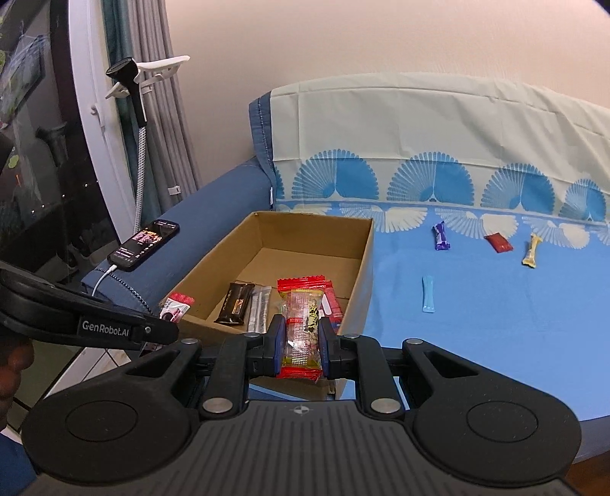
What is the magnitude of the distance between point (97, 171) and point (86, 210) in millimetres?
246

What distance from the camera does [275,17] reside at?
29.36 inches

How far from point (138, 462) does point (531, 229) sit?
921 mm

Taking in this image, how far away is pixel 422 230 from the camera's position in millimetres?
713

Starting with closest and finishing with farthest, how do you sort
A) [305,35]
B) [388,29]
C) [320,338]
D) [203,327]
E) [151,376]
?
[151,376]
[320,338]
[203,327]
[388,29]
[305,35]

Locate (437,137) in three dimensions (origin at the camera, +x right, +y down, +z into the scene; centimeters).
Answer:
(37.9, -33.3, 69.4)

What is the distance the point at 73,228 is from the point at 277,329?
151.0 cm

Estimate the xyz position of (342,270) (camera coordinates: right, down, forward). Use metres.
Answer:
(0.082, 0.031, 0.584)

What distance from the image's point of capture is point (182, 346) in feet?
0.28

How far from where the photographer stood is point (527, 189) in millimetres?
642

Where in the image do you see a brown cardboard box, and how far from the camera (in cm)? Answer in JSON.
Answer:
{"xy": [364, 267], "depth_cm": 44.6}

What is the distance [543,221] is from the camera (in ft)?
2.09

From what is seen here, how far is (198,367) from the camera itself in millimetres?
83

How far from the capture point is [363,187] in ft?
2.68

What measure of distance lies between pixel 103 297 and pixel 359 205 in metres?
0.71

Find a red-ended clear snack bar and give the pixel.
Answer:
(303, 324)

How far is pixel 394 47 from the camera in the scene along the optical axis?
70.2cm

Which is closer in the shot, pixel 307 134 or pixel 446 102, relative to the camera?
pixel 446 102

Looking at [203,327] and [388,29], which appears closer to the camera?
[203,327]
